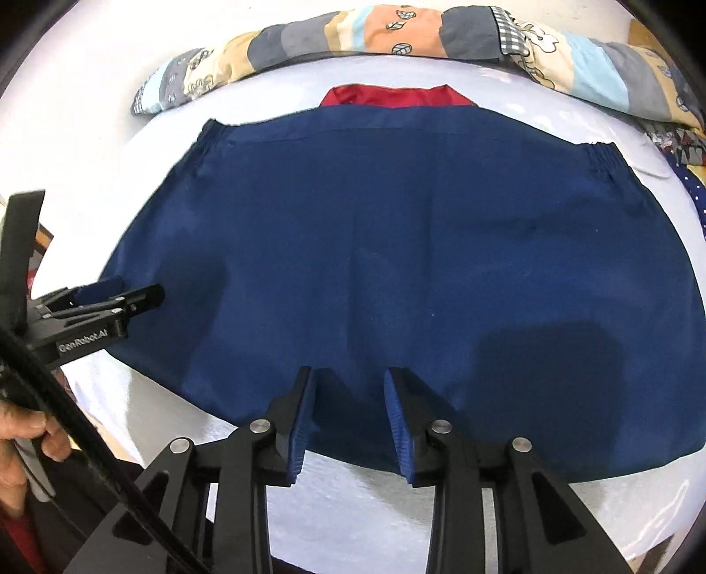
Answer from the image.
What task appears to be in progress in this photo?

A piece of clothing appears to be being spread out or folded using hand-held grippers.

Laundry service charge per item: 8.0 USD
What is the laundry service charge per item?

The laundry service charge is 8.0 USD per item.

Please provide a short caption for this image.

Grippers handling a dark blue garment

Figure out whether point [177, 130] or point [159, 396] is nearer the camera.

Point [159, 396]

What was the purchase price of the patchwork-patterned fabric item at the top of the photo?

The photo cannot show that.

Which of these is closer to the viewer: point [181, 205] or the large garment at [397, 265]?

The large garment at [397, 265]

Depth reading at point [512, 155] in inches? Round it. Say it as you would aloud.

Six inches

